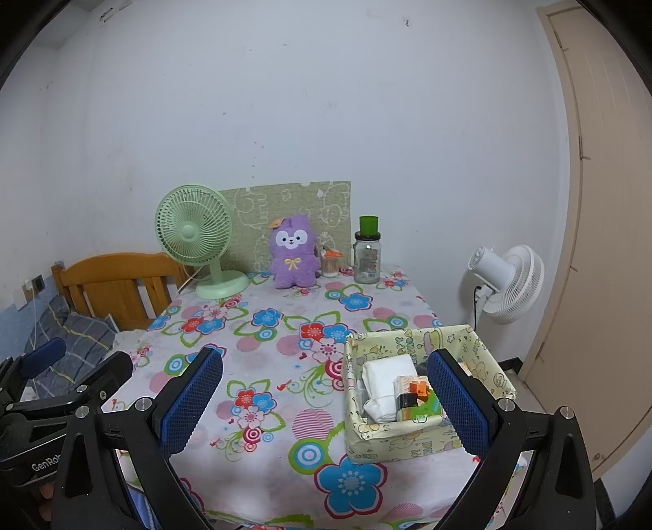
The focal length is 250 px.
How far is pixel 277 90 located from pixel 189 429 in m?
0.836

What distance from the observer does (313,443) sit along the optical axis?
0.281m

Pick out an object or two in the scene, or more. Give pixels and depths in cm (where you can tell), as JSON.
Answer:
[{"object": "white fan", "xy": [509, 281], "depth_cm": 66.2}, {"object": "yellow fabric basket", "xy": [420, 440], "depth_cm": 21.5}, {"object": "door", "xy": [603, 245]}, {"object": "white packet", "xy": [387, 383], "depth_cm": 29.1}]

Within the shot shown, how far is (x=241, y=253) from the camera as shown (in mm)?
816

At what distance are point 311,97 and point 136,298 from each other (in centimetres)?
99.8

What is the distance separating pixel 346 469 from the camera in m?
0.242

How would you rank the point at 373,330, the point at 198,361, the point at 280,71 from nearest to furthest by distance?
the point at 198,361 < the point at 373,330 < the point at 280,71

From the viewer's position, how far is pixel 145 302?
0.858 metres

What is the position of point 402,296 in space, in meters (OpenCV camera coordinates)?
(0.207, 0.045, 0.637)

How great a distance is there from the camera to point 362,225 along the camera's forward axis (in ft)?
2.188

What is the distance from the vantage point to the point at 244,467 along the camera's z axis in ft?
0.792

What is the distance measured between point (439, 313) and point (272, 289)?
668 mm

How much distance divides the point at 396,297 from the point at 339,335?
0.215 m

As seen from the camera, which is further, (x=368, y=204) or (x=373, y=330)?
(x=368, y=204)

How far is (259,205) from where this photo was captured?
2.478 ft

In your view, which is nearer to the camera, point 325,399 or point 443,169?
point 325,399

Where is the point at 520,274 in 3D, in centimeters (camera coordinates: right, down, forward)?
(62.9, -1.6, 62.4)

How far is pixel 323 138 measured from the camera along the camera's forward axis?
26.73 inches
